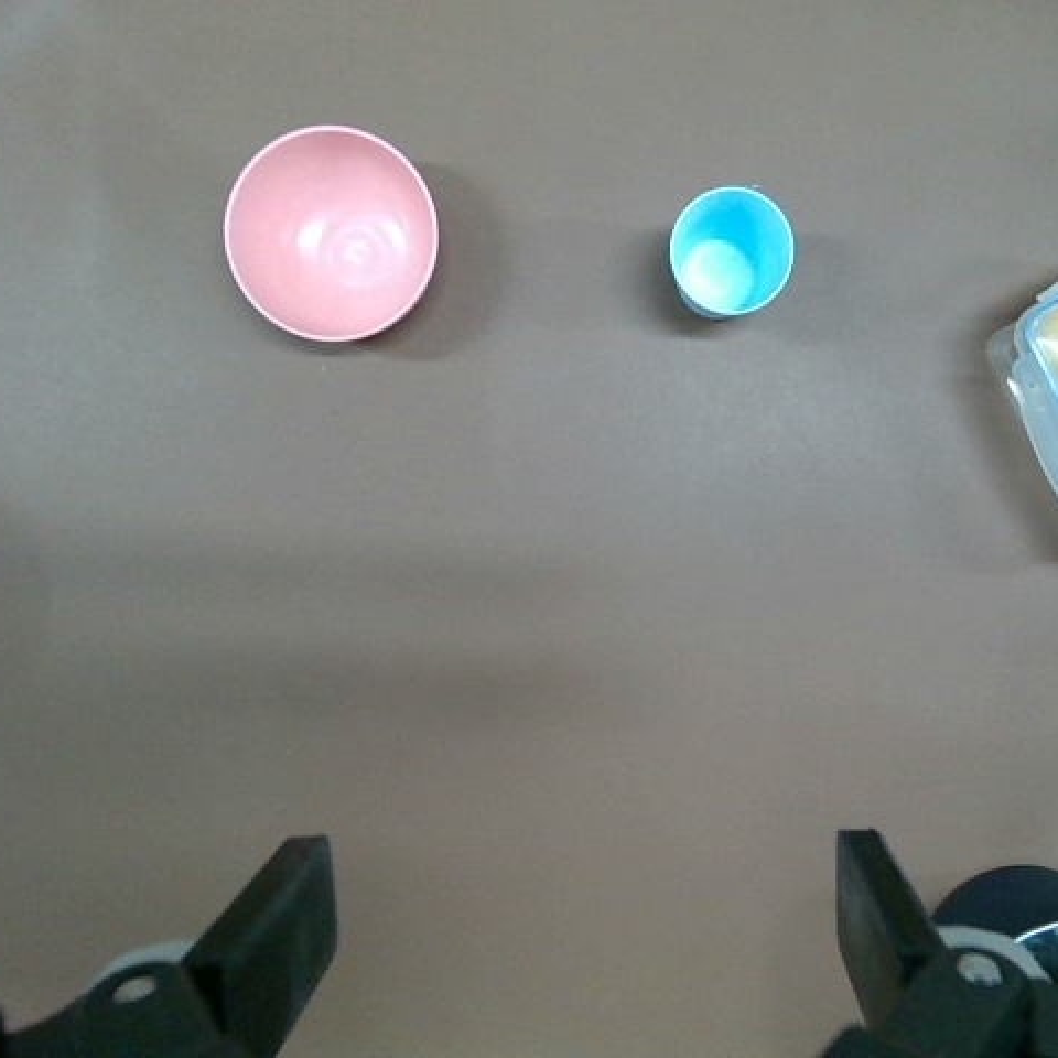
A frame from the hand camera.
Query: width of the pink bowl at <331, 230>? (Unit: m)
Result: Maybe 0.137 meters.
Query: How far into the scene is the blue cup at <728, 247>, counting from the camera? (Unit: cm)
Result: Around 59.2 centimeters.
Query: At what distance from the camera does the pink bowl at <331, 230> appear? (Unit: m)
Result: Maybe 0.582 meters.
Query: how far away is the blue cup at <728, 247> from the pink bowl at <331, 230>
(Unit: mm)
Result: I'd say 273 millimeters.
